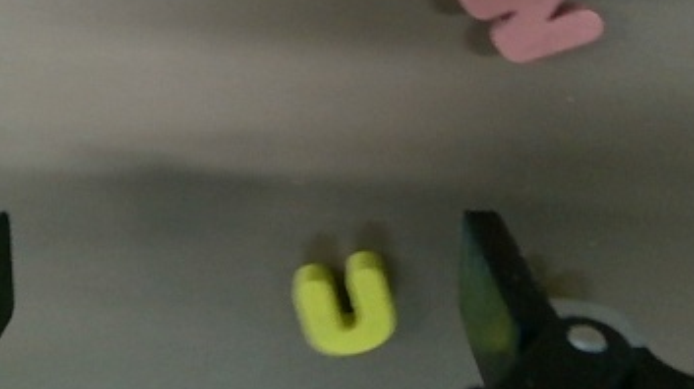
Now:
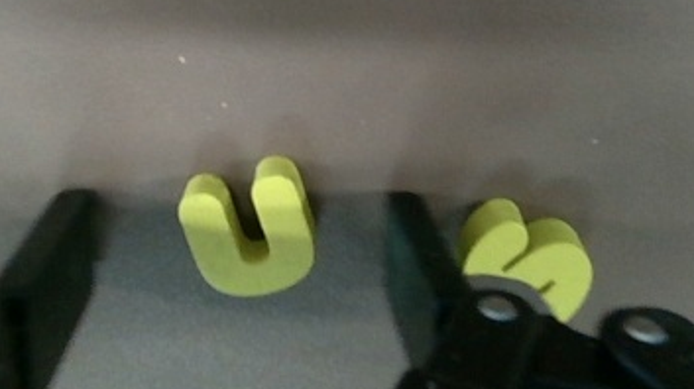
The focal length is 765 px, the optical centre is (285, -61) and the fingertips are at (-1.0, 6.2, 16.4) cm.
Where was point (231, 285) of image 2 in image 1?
[330, 347]
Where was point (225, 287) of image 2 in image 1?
[325, 349]
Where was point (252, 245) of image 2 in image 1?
[346, 316]
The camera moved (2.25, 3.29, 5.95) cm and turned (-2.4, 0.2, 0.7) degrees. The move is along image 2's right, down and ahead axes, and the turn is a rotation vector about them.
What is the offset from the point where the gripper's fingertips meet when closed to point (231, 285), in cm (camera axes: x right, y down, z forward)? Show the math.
Match in image 1: (330, 347)
Lens distortion: small
Without the rotation = (330, 347) rotated by (2.4, -0.2, -0.7) degrees = (331, 306)
Disparity in x = 331 − 231 = 100 px
Pixels from centre = 331 − 285 = 46 px
Depth = (focal length × move right − pixels from centre × move ahead) ÷ disparity = (765 × 2.25 − 46 × 5.95) ÷ 100 = (1721.25 − 273.7) ÷ 100 = 1447.55 ÷ 100 = 14.5 cm
Right of the camera = (x − centre x) × depth ÷ focal length = (231 − 285) × 14.5 ÷ 765 = -1.0 cm
Down from the camera = (y − centre y) × depth ÷ focal length = (285 − (-61)) × 14.5 ÷ 765 = 6.6 cm
From the fingertips = (right, down, depth) − fingertips = (-1.0, 6.6, 14.5) − (-1.0, 6.2, 16.4) = (0.0, 0.4, -1.9) cm
Between the fingers? yes
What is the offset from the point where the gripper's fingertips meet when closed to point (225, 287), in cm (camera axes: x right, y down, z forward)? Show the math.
Match in image 1: (325, 349)
Lens distortion: small
Without the rotation = (325, 349) rotated by (2.4, -0.2, -0.7) degrees = (326, 308)
Disparity in x = 326 − 225 = 101 px
Pixels from centre = 326 − 285 = 41 px
Depth = (focal length × move right − pixels from centre × move ahead) ÷ disparity = (765 × 2.25 − 41 × 5.95) ÷ 101 = (1721.25 − 243.95) ÷ 101 = 1477.3 ÷ 101 = 14.6 cm
Right of the camera = (x − centre x) × depth ÷ focal length = (225 − 285) × 14.6 ÷ 765 = -1.1 cm
Down from the camera = (y − centre y) × depth ÷ focal length = (287 − (-61)) × 14.6 ÷ 765 = 6.6 cm
From the fingertips = (right, down, depth) − fingertips = (-1.1, 6.6, 14.6) − (-1.0, 6.2, 16.4) = (-0.1, 0.4, -1.8) cm
Between the fingers? yes
